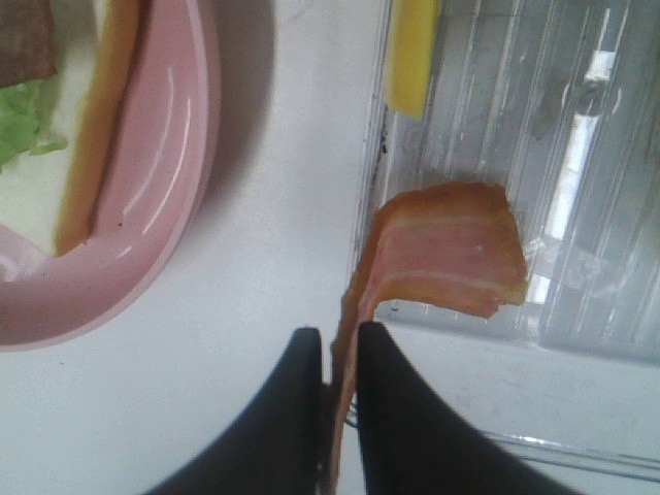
Depth estimate for the spot at pixel [138, 446], please.
1) 245 mm 2) 963 mm 3) 486 mm
1
Depth estimate for the spot at pixel [100, 160], please.
1) 44 mm 2) 183 mm 3) 22 mm 4) 90 mm
2
Depth estimate for the spot at pixel [593, 331], please.
1) 195 mm 2) 136 mm
1
Depth estimate for the spot at pixel [591, 349], please.
1) 197 mm 2) 98 mm
1
Depth estimate for the spot at pixel [294, 248], please.
1) 19 mm 2) 91 mm 3) 200 mm 4) 42 mm
3
